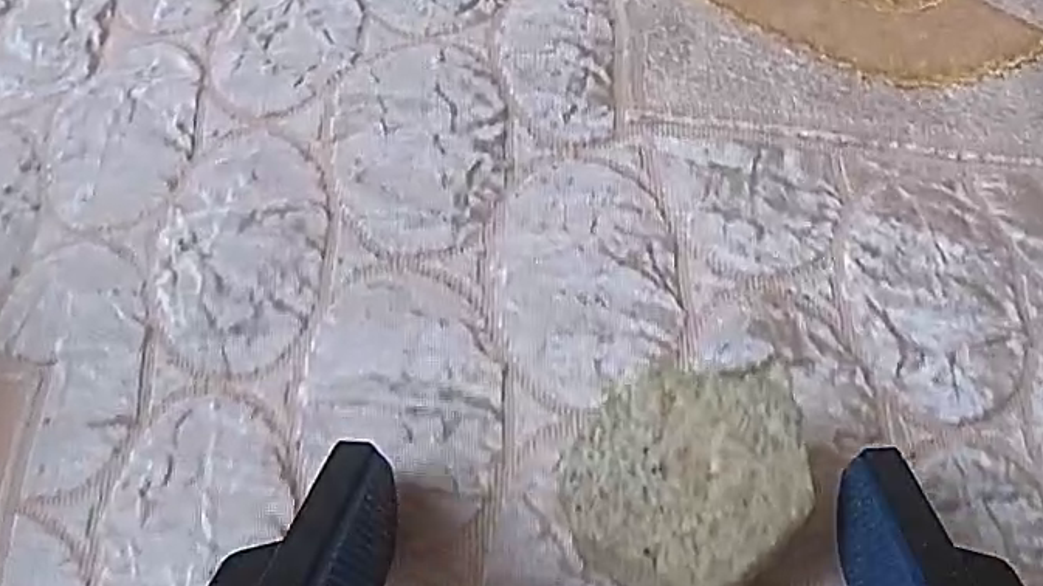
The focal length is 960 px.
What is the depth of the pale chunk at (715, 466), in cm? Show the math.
Physical size: about 3.1 cm
Edges: (573, 538), (801, 424)
Apparent size = sqrt((801 - 573)^2 + (538 - 424)^2) = 255 px
Depth = focal length * physical size / apparent size = 960 * 3.1 / 255 = 11.7 cm
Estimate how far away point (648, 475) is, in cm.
11.4
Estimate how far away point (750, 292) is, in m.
0.15
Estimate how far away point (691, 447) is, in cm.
11.5
